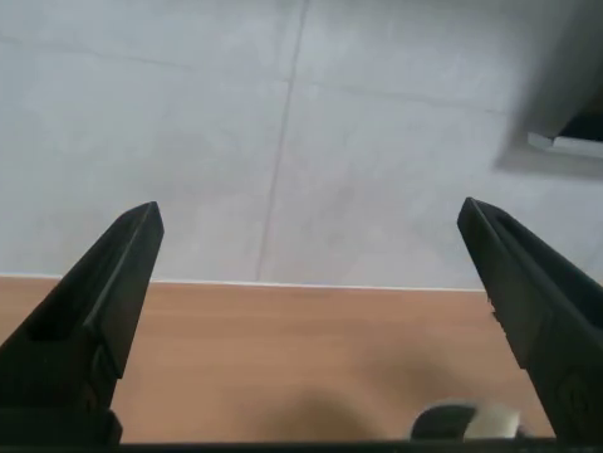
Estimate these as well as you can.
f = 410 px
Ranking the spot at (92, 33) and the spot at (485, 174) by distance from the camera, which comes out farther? spot at (485, 174)
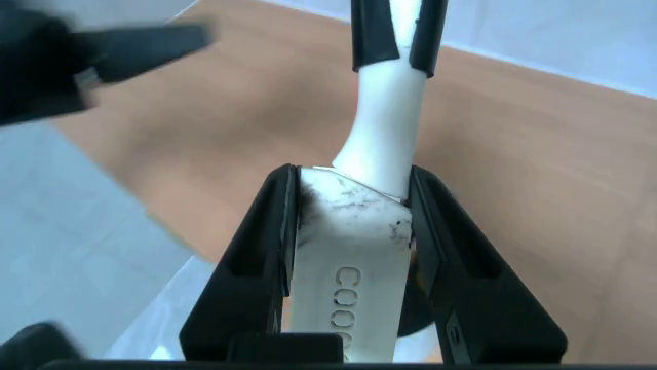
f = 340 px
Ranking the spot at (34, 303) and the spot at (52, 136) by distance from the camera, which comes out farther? spot at (34, 303)
